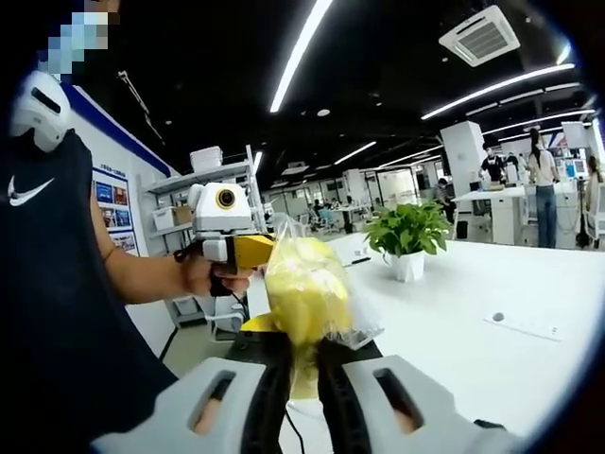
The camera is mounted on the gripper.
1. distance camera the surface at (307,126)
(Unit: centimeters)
I'd say 385.9 centimeters.
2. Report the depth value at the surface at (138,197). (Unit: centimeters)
It's about 181.5 centimeters away.
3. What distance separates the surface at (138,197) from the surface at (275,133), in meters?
Close to 3.004 meters.
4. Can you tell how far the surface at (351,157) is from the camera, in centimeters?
That's 563.2 centimeters.
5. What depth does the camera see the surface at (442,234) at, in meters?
0.655 meters.
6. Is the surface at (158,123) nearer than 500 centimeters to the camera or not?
Yes
